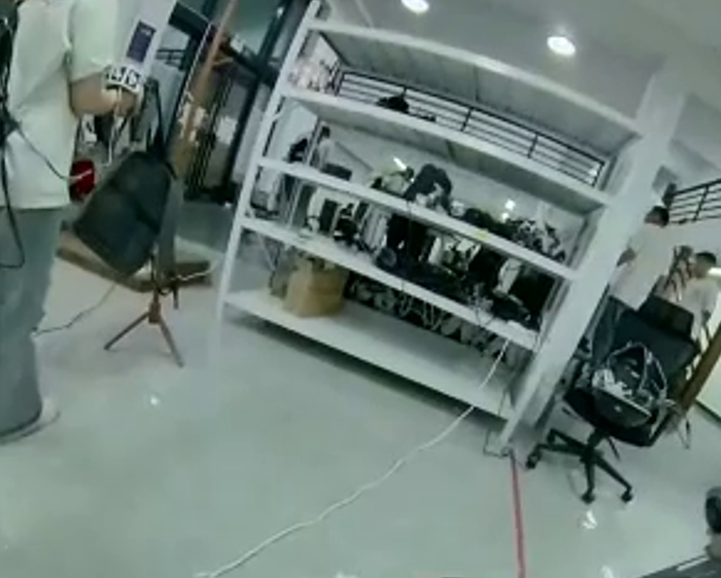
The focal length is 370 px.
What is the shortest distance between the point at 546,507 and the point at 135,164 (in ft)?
7.24

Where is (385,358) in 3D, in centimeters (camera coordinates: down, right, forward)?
(39.2, 13.8, 213.9)

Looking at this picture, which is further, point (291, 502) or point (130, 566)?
point (291, 502)

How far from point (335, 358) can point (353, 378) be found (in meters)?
0.26

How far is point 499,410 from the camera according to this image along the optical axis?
6.226ft

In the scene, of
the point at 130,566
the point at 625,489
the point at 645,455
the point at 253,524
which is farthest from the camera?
the point at 645,455

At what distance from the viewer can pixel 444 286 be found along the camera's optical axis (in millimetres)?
2066

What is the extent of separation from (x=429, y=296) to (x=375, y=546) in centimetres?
130.0

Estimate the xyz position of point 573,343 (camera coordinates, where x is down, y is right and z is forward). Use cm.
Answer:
(28.2, 129.8, 206.2)

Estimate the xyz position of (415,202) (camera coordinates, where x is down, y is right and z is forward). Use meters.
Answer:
(-0.461, 0.276, 2.022)

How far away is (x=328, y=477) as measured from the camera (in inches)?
47.80

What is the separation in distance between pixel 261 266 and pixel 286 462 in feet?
6.66

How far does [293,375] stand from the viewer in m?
1.95

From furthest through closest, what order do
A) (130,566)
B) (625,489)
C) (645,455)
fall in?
(645,455)
(625,489)
(130,566)

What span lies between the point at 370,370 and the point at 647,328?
171.6cm

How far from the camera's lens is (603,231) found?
1.92 m

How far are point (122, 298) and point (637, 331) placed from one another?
318.1 centimetres

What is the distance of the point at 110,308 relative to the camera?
2.15 metres

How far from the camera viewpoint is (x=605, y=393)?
133.4cm

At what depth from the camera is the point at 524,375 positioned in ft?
7.02

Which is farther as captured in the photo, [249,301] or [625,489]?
[249,301]

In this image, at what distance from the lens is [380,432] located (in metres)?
1.61
